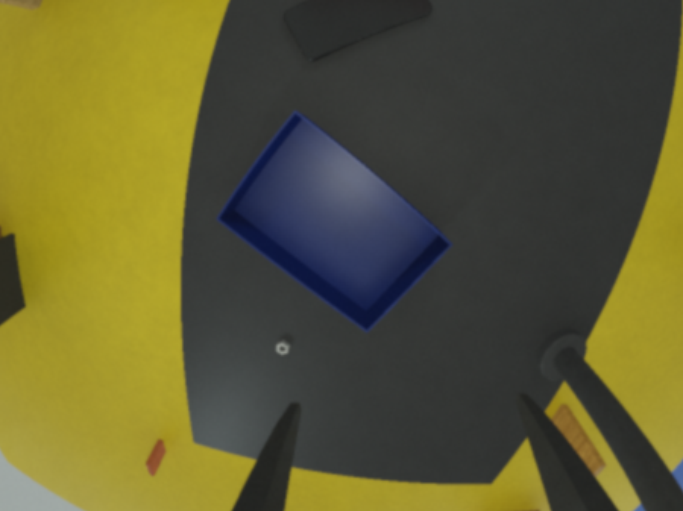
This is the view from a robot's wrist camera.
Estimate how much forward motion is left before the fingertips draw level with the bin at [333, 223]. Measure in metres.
~0.296 m.
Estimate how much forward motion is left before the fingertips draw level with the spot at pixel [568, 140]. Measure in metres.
~0.315 m.
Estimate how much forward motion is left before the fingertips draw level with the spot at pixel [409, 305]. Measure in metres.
~0.302 m.
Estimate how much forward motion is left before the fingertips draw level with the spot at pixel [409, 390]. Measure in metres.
~0.301 m.
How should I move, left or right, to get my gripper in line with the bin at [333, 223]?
Left.
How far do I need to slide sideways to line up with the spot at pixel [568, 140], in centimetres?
23.4 cm to the right.
